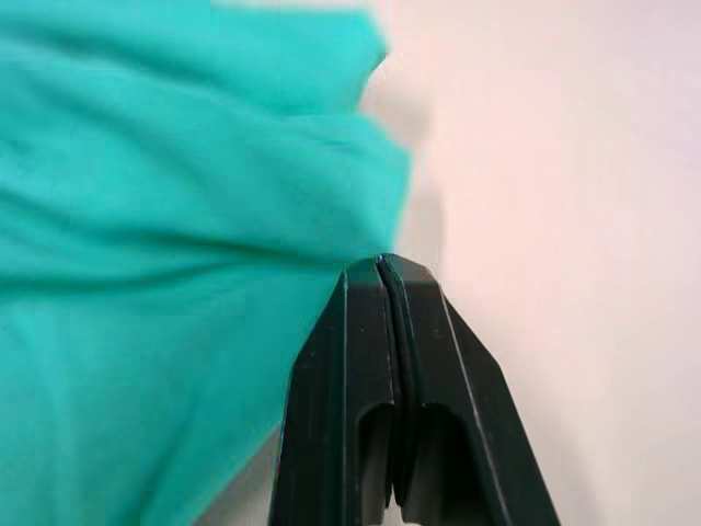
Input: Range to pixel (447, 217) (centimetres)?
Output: 12.4 cm
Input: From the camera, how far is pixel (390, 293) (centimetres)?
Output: 7.4 cm
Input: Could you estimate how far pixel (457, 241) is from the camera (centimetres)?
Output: 12.2 cm
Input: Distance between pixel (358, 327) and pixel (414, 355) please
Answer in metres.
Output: 0.009 m
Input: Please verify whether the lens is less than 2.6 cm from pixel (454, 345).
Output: no
